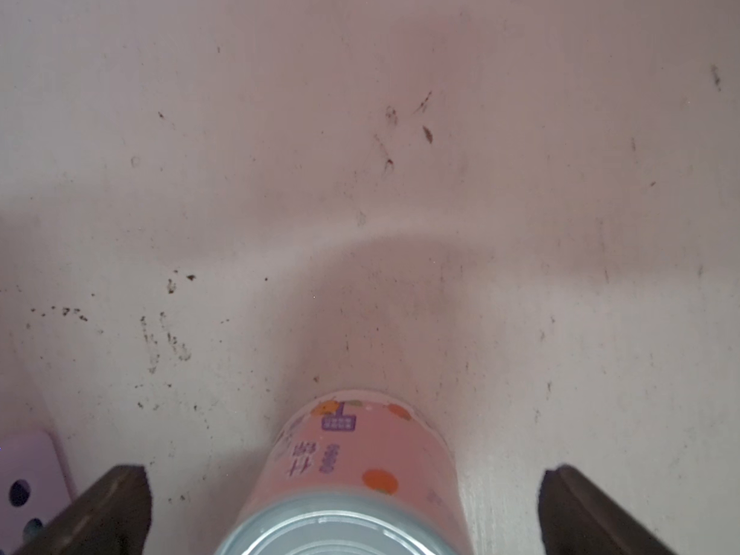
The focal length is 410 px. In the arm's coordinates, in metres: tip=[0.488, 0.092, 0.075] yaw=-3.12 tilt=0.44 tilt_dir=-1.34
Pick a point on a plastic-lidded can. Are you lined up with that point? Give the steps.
Plastic-lidded can: at (348, 538)
Spot straight below the gripper: (356, 475)
Error right in the image ≈ -0.001 m
Error up in the image ≈ -0.012 m
Image right, in the arm's axes = (cos(yaw), sin(yaw)) = (cos(-3.12), sin(-3.12)) = (-1.000, -0.022)
Image up, in the arm's axes = (-sin(yaw), cos(yaw)) = (0.022, -1.000)
Move = error right · image right + error up · image up = -0.001 · (-1.000, -0.022) + (-0.012) · (0.022, -1.000) = (0.001, 0.012) m
Goal = tip + move = (0.488, 0.092) + (0.001, 0.012) = (0.489, 0.104) m
Distance to move = √(0.001² + 0.012²) = 0.012 m
Lined up (within 0.02 m)? 0.012 < 0.02, so yes
